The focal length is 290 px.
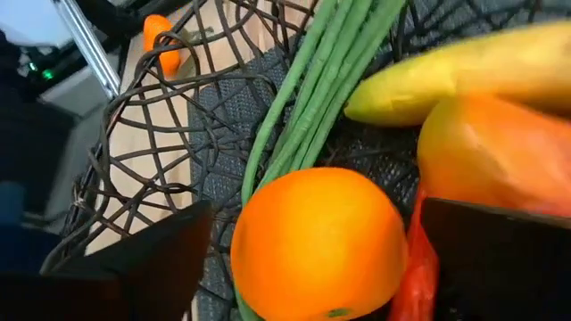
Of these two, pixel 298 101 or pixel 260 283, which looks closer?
pixel 260 283

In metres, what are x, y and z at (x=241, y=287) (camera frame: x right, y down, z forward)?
(-0.022, 0.057, 0.127)

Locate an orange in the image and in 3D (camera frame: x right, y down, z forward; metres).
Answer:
(318, 245), at (0.010, 0.033, 0.110)

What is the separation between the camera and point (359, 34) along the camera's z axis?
0.533ft

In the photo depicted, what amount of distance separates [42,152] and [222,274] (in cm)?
244.5

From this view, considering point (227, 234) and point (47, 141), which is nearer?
point (227, 234)

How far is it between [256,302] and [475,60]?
0.144 m

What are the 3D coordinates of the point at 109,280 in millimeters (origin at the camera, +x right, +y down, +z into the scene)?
(-34, 23, 54)

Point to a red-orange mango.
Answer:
(500,152)

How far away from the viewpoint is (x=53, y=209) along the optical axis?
6.427ft

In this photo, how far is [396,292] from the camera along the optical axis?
125 mm

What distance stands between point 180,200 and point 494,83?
241mm

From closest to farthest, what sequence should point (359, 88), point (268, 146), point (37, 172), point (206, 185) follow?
1. point (359, 88)
2. point (268, 146)
3. point (206, 185)
4. point (37, 172)

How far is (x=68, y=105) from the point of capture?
2195 millimetres

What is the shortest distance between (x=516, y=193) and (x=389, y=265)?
0.175 feet

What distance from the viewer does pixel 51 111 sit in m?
2.087

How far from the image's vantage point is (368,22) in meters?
0.158

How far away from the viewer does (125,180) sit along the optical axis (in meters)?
0.309

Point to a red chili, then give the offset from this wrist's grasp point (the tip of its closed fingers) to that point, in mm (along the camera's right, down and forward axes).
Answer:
[419, 267], offset (48, 30, 21)

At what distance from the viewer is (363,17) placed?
0.155 metres

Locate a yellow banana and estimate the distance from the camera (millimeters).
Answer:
[464,72], 132 millimeters
